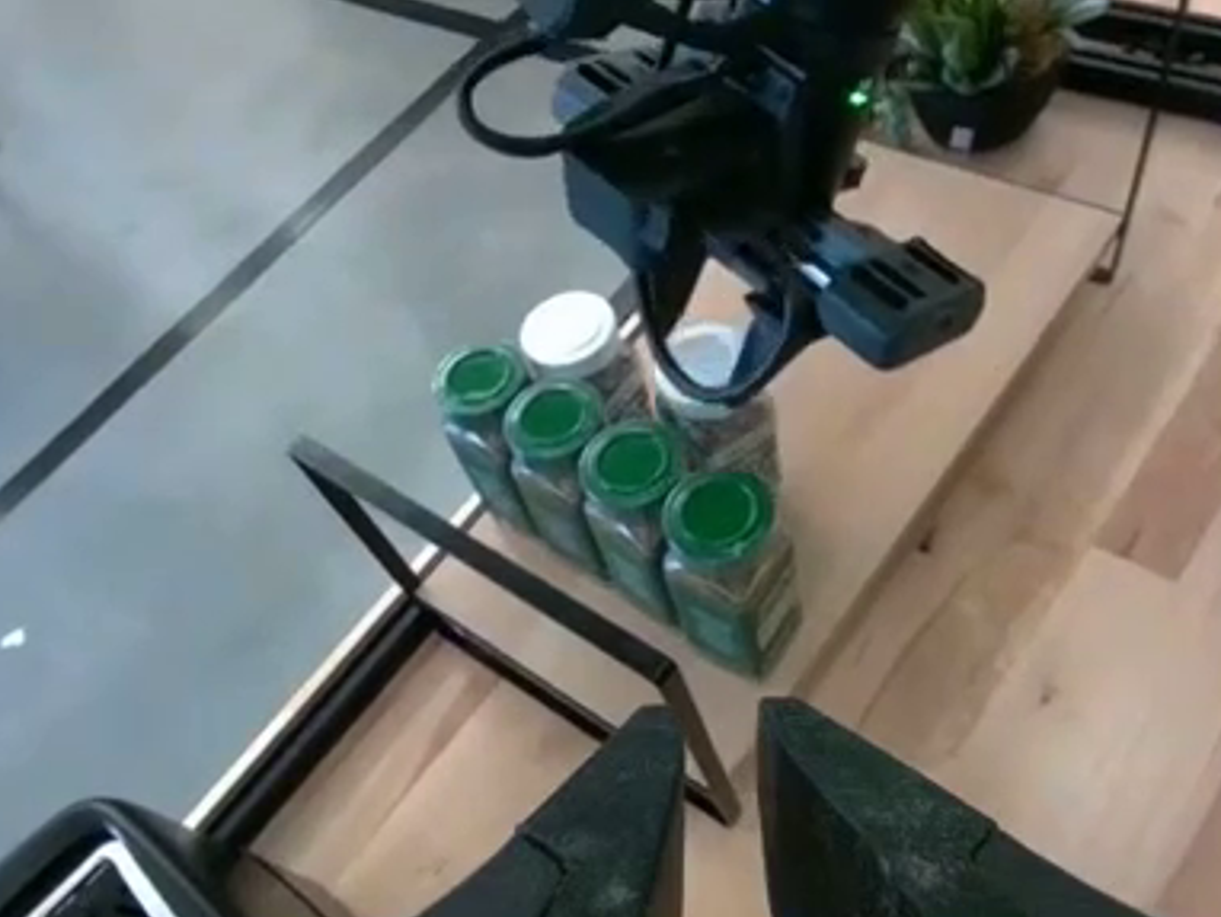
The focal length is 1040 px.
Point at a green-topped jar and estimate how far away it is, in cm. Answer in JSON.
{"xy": [727, 567], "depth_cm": 39.6}
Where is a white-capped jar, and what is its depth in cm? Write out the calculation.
Location: (573, 343)
Edges: (539, 379), (626, 346)
Apparent size = sqrt((626 - 539)^2 + (379 - 346)^2) = 93 px
Real size ≈ 4.2 cm
Depth = focal length * real size / apparent size = 1040 * 4.2 / 93 = 47.0 cm
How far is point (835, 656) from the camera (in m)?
0.522
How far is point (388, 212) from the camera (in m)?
2.023
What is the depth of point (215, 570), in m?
1.660
